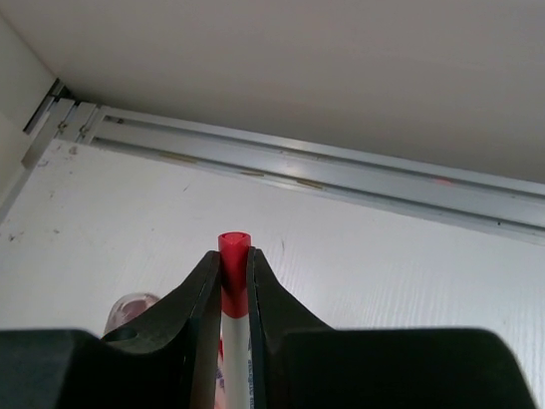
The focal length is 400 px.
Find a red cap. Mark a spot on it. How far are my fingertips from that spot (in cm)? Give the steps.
Where the fingertips would meet: at (236, 259), depth ≈ 14.9 cm
Red cap: at (233, 242), depth ≈ 13.4 cm
Ahead = object depth - fingertip depth = 13.4 - 14.9 = -1.5 cm
Right of the fingertips ≈ 0.0 cm
Down from the fingertips ≈ -0.8 cm
Distance = sqrt(ahead^2 + right^2 + down^2) = sqrt((-1.5)^2 + 0.0^2 + (-0.8)^2) = 1.7 cm
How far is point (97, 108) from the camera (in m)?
0.452
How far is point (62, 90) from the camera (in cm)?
47.0
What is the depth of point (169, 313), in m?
0.088
